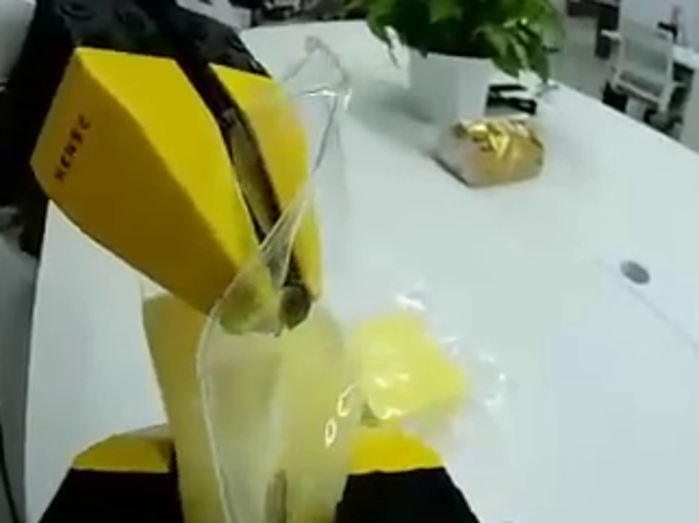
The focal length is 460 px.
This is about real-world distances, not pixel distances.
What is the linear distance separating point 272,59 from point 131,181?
3.935ft

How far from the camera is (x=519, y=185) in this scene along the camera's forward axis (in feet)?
1.970

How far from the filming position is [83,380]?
0.308 m

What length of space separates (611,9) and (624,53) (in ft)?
6.632

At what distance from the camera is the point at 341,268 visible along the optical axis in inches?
17.53

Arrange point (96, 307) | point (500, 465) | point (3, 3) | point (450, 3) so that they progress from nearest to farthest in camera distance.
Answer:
1. point (3, 3)
2. point (500, 465)
3. point (96, 307)
4. point (450, 3)

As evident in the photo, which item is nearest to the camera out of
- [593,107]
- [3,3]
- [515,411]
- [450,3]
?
[3,3]

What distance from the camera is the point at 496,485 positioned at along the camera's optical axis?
0.268m

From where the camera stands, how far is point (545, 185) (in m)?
0.607

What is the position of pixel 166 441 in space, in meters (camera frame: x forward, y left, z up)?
(0.086, 0.037, -0.039)

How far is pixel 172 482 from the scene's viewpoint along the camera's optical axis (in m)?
0.075

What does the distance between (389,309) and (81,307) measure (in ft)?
0.930

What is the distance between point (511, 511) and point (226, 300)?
0.274 metres

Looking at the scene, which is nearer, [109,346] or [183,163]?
[183,163]

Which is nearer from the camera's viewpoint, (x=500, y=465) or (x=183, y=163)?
(x=183, y=163)

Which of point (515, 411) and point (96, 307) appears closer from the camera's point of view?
point (515, 411)

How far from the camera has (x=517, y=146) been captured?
0.581 m

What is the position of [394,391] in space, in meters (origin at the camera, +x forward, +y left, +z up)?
(0.280, -0.030, -0.081)

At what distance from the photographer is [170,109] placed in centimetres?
6.4

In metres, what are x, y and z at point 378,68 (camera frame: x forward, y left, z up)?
(1.097, -0.089, 0.486)

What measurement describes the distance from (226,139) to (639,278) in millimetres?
514

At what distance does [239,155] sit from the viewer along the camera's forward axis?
7.3 centimetres

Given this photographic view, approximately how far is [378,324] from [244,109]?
0.870 feet
